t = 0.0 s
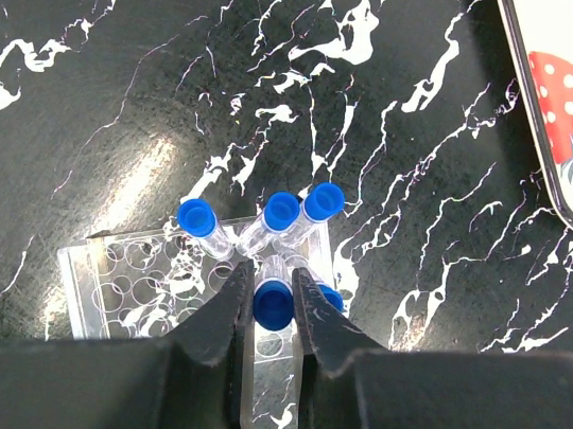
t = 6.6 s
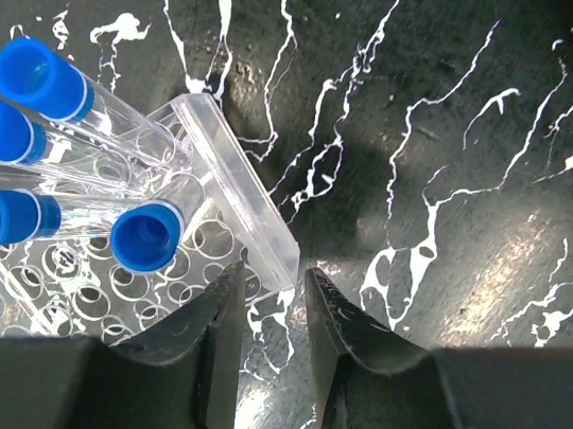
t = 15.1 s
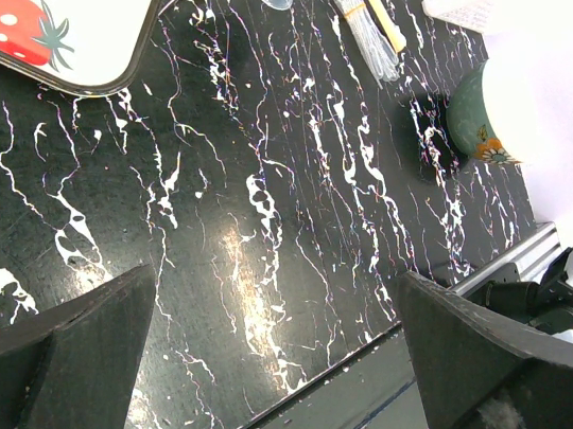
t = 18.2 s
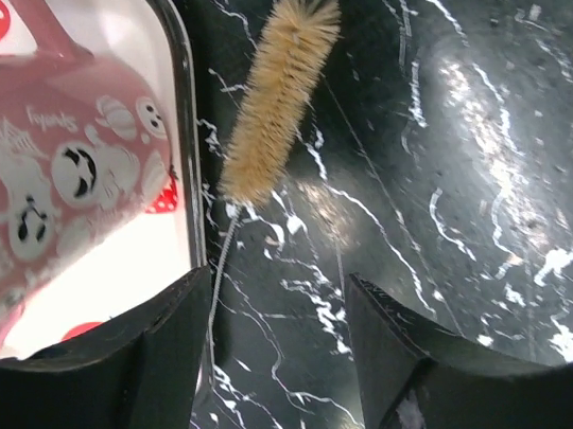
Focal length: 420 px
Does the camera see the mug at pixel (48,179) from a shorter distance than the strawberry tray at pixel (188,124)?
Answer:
Yes.
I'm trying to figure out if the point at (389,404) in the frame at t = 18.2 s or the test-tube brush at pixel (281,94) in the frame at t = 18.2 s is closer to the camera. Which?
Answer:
point at (389,404) in the frame at t = 18.2 s
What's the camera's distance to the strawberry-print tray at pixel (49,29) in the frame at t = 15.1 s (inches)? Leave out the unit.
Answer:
12
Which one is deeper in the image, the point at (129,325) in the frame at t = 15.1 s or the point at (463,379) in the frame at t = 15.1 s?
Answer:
point at (129,325) in the frame at t = 15.1 s
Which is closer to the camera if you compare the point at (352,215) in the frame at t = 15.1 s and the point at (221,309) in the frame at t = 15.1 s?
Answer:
point at (221,309) in the frame at t = 15.1 s
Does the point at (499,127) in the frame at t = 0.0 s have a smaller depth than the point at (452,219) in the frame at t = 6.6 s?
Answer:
No.
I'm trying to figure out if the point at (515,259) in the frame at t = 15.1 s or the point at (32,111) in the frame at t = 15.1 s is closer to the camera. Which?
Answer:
point at (32,111) in the frame at t = 15.1 s
